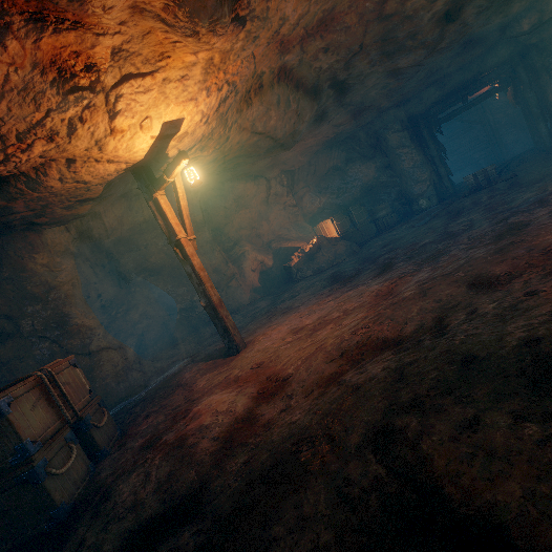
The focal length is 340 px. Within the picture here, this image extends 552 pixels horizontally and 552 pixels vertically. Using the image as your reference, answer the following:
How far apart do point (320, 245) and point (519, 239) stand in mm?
10047

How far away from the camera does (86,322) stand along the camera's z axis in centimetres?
919

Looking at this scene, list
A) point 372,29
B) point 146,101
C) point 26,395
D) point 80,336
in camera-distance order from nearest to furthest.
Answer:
point 26,395, point 146,101, point 372,29, point 80,336

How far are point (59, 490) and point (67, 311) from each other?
577 cm

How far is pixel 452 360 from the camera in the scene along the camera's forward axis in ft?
9.68

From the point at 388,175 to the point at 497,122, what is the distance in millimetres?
10609

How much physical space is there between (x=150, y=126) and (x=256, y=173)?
33.5ft

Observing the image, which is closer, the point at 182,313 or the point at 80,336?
the point at 80,336

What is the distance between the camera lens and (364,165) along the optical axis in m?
18.1

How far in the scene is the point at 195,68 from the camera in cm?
572

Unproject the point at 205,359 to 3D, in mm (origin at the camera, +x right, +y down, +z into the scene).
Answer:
(-1833, 2195, 8670)

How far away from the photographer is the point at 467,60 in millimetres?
13298

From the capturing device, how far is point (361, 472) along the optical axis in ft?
7.70

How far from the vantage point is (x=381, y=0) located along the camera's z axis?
6.95 metres

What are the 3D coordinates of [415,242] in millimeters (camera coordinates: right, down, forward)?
(4040, -927, 9727)

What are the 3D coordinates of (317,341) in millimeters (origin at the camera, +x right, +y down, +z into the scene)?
(692, 1104, 5513)

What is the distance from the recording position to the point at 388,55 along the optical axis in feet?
29.0

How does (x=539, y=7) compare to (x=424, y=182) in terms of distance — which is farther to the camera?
(x=424, y=182)

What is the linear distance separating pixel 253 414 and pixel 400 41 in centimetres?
915

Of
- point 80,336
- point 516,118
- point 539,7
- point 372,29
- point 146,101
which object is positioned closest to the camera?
point 146,101

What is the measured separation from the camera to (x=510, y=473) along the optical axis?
67.4 inches

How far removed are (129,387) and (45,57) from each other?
7815mm

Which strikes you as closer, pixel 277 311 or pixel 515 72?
pixel 277 311
